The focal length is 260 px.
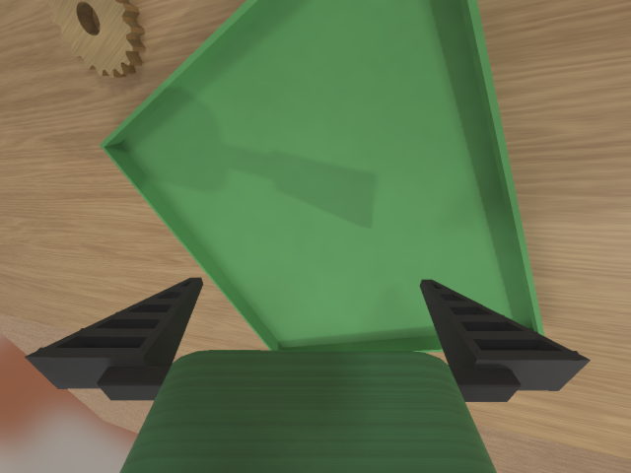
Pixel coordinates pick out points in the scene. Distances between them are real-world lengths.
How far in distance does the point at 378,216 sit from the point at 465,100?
2.52 inches

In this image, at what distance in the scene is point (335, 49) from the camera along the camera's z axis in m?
0.107

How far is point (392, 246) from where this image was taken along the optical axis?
0.493 ft

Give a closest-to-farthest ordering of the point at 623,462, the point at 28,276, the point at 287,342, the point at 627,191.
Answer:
the point at 627,191
the point at 287,342
the point at 28,276
the point at 623,462

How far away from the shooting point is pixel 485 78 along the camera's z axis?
9.0 cm

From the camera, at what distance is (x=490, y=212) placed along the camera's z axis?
0.409ft

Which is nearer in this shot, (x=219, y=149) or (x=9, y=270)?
(x=219, y=149)

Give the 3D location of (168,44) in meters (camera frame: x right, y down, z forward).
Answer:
(-0.073, -0.095, 0.128)

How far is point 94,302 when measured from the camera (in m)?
0.314

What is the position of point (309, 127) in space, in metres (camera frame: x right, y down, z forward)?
(-0.003, -0.054, 0.127)

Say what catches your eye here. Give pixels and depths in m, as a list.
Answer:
- gear (111, 39): 0.127 m
- tray (337, 170): 0.135 m

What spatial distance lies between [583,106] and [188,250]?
0.728ft

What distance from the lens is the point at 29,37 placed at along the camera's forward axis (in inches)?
5.81

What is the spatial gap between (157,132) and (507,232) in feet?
0.658

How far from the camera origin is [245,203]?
0.538 ft

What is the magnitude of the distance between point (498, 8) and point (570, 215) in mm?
92

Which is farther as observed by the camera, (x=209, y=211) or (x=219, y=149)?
(x=209, y=211)

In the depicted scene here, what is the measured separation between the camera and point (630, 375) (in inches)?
6.11
